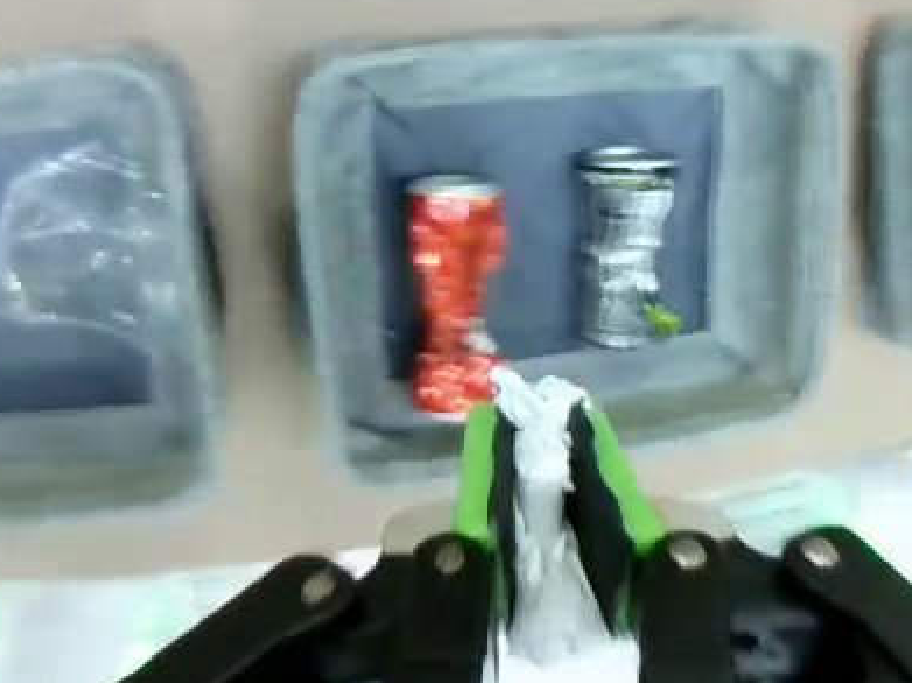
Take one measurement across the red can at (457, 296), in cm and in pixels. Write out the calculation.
Actual span ≈ 12.7 cm
Edges: (457, 175), (457, 416)
Span in pixels = 416 − 175 = 241 px
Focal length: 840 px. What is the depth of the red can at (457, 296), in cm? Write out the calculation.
Distance from the camera = focal length × actual span ÷ span in pixels = 840 × 12.7 ÷ 241 = 44.3 cm
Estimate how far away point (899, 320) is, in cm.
51.0
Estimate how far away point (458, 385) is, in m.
0.440
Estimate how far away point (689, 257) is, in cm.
51.0
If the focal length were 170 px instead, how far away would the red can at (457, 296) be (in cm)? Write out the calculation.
Distance from the camera = focal length × actual span ÷ span in pixels = 170 × 12.7 ÷ 241 = 9.0 cm
